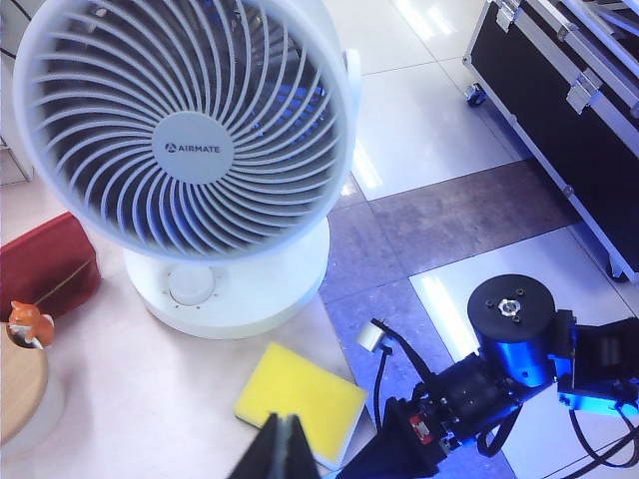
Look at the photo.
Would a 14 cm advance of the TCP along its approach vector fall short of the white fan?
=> yes
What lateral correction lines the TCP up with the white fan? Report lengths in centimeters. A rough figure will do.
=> left: 7 cm
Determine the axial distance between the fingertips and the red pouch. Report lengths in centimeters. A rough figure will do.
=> 28 cm
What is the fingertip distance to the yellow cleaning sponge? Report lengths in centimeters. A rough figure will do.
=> 32 cm
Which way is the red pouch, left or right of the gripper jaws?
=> left
